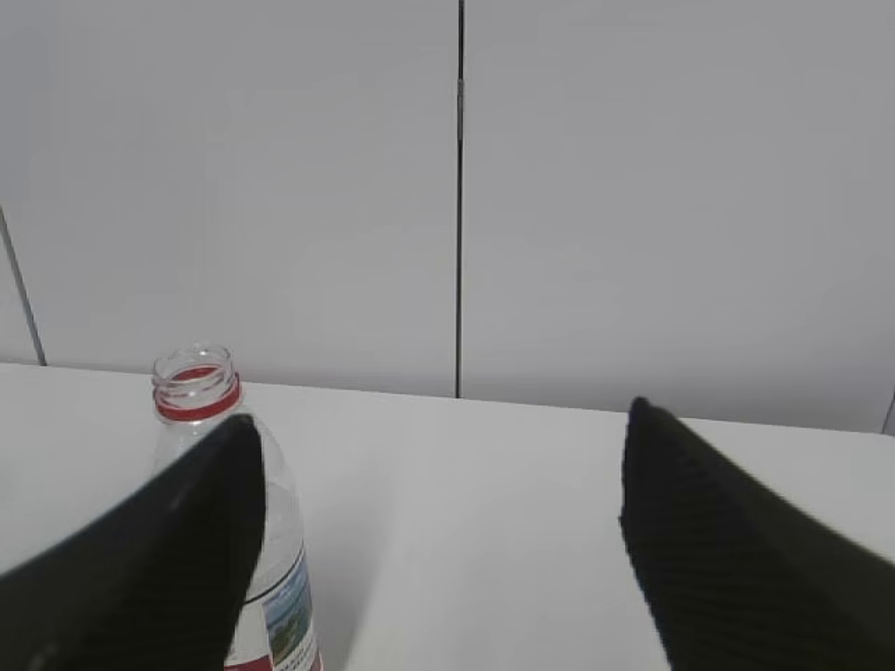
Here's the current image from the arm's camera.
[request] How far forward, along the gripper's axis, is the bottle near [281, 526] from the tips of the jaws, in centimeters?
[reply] Around 13.0 cm forward.
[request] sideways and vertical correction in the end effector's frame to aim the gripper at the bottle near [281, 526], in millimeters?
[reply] Shift 67 mm left and 131 mm down.
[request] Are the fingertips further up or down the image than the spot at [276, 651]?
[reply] In the image, the fingertips appear further up.
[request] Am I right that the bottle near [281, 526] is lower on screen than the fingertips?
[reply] Yes.
